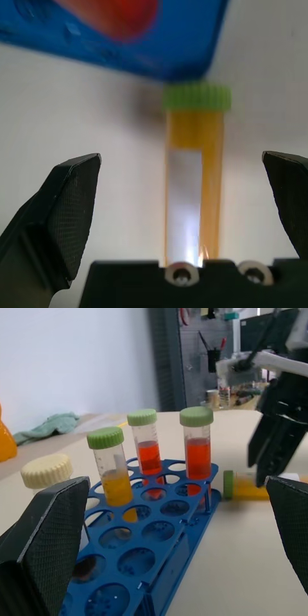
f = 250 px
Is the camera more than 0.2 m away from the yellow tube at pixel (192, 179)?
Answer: no
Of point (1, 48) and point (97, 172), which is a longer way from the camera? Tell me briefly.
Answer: Probably point (1, 48).
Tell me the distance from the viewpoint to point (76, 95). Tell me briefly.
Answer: Roughly 0.155 m.
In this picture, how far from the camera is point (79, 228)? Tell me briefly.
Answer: Close to 0.080 m.
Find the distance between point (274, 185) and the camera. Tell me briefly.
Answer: 0.094 m or so.
